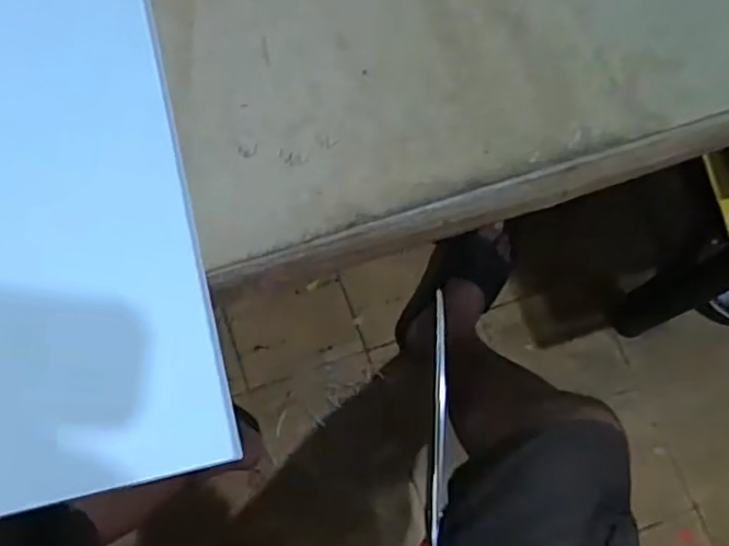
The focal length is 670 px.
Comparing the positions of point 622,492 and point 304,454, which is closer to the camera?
point 622,492

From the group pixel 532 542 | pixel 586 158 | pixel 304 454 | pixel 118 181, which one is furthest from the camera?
pixel 304 454

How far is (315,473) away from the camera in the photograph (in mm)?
983

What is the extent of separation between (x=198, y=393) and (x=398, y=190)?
0.473 ft

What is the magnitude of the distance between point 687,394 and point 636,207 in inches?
12.03

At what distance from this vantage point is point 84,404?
300 millimetres

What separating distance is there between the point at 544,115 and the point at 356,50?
11.0cm

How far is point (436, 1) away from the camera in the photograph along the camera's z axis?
39.2 cm

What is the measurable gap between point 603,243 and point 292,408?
52.8 centimetres

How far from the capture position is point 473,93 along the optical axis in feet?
1.23

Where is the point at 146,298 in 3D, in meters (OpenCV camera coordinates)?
(-0.105, 0.012, 0.315)

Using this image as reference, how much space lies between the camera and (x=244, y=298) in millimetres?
1043

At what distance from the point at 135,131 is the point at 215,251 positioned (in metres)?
0.07

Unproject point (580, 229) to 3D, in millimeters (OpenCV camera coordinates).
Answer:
(324, -65, 1031)

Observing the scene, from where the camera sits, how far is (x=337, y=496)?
3.221ft

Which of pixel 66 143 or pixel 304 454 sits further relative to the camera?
pixel 304 454

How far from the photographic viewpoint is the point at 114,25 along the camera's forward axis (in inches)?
13.87

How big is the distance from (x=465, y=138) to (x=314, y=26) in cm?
10.9

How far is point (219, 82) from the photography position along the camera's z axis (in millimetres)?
370

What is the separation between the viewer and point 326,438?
99.4 cm

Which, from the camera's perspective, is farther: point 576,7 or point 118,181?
point 576,7

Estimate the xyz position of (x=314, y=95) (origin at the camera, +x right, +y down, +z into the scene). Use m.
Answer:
(-0.028, -0.097, 0.371)

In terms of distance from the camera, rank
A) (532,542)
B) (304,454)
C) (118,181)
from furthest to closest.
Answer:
(304,454), (532,542), (118,181)
